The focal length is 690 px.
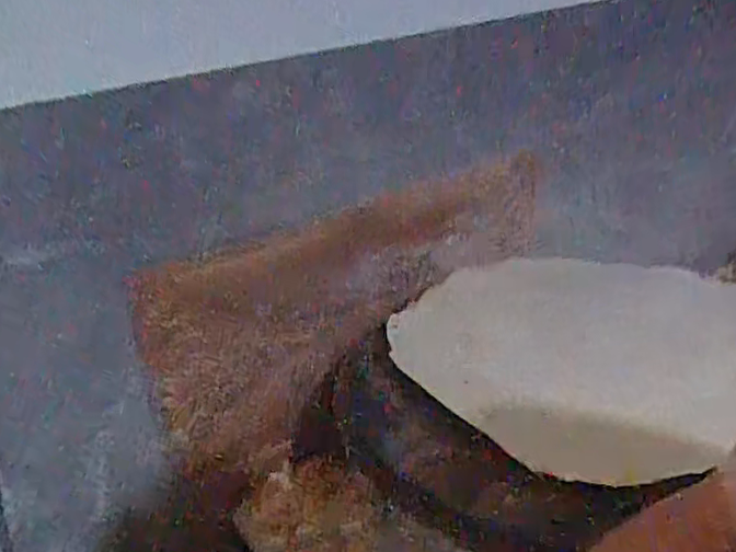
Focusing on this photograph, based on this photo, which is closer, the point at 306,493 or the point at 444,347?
the point at 444,347

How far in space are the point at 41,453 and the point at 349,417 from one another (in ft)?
1.257

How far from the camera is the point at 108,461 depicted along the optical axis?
2.866 ft

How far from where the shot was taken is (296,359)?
0.843 metres

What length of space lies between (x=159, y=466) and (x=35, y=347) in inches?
8.81

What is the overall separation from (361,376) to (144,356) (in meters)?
0.262

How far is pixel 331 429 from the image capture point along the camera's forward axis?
894 millimetres

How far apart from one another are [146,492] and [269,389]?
0.727 ft

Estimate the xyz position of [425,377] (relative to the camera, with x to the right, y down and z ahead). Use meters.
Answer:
(0.064, 0.114, 0.782)

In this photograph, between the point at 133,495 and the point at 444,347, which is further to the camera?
the point at 133,495

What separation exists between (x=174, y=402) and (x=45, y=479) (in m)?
0.189

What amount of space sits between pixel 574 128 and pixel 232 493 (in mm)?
674

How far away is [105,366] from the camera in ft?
2.669

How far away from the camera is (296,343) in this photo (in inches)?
32.58

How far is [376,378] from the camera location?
856mm

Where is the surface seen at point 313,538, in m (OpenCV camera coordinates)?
(-0.072, 0.347, 0.917)

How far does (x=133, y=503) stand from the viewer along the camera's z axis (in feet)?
2.944

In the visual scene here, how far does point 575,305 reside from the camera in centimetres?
73.2

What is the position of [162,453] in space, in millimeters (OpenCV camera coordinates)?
(-263, 228, 883)

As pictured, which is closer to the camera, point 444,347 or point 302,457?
point 444,347

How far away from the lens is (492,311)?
73.9 cm
